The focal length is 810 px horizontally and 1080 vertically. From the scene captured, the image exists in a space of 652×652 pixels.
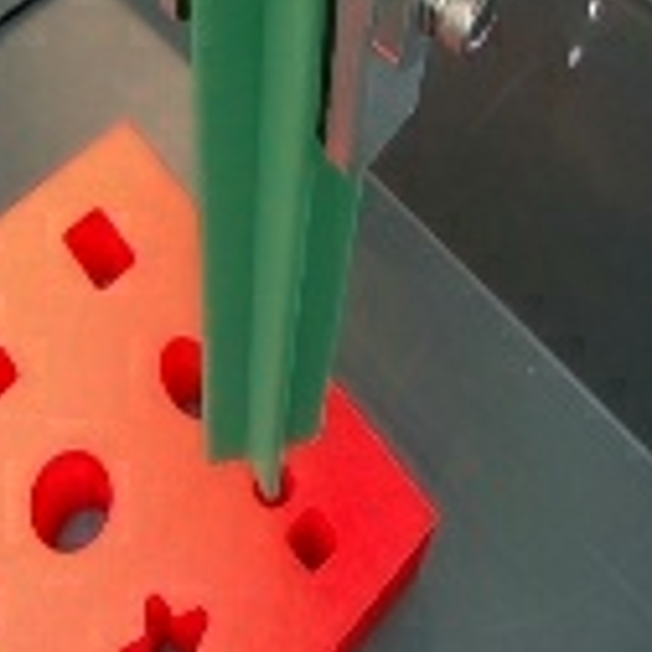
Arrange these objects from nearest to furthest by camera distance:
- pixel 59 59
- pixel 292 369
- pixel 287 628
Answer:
1. pixel 292 369
2. pixel 287 628
3. pixel 59 59

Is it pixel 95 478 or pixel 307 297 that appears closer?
pixel 307 297

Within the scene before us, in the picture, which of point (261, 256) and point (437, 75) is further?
point (437, 75)

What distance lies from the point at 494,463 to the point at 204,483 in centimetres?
15.7

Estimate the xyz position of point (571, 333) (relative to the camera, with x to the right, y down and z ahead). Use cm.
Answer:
(12.8, 0.2, 44.3)

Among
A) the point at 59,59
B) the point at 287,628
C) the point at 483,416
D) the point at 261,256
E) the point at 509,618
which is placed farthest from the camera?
the point at 59,59

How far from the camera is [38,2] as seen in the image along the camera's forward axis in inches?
21.03

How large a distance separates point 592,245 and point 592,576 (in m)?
0.12

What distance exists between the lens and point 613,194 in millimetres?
385

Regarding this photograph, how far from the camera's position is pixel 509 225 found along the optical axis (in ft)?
1.44

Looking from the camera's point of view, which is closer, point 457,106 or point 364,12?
point 364,12

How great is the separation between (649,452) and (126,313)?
27.3cm

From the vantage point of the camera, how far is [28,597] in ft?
1.08

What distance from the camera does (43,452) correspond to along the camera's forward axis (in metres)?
0.35

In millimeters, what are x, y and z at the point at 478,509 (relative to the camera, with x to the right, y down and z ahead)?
(74, 67, 420)

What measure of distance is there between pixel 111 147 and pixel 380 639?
0.758 ft

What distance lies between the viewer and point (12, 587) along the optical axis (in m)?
0.33

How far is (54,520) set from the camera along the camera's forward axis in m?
0.37

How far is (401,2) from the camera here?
113mm

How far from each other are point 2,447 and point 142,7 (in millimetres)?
279

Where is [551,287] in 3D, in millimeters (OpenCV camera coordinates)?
(117, -16, 439)

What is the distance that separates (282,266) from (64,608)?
0.22 meters

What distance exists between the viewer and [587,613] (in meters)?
0.41
